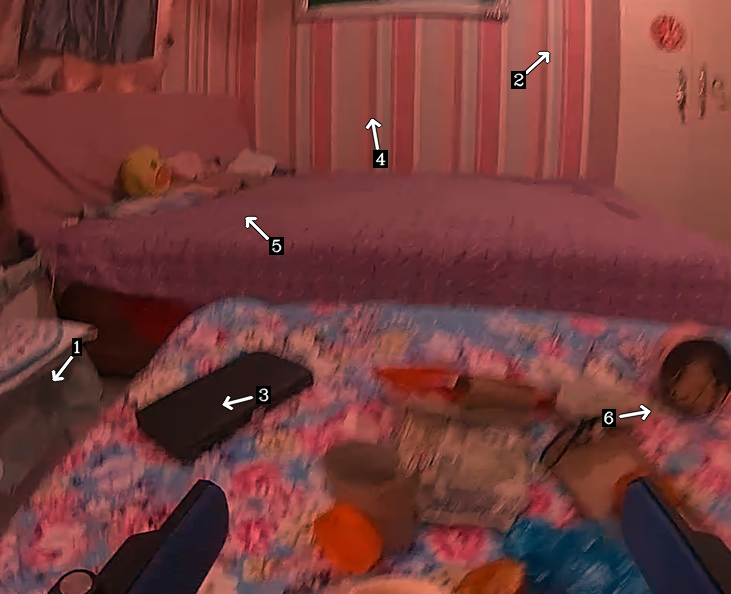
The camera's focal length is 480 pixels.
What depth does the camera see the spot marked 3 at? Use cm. 36.8cm
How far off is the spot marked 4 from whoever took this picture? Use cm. 287.9cm
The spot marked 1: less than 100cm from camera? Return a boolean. true
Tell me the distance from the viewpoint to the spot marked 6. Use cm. 32.2cm
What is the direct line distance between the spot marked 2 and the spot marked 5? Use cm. 222.5cm
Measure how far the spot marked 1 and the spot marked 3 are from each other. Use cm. 46.5cm
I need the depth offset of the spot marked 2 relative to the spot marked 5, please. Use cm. 114.4cm
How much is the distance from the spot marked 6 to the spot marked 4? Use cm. 282.8cm
